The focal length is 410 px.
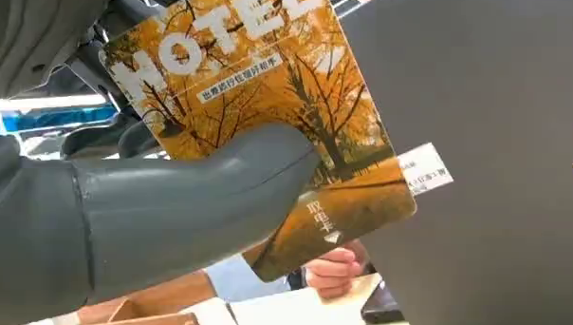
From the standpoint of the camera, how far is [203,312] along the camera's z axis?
273 millimetres

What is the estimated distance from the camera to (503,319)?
0.307 meters

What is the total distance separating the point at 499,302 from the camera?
0.302 meters

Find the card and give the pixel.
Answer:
(263, 89)

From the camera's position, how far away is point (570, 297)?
279mm
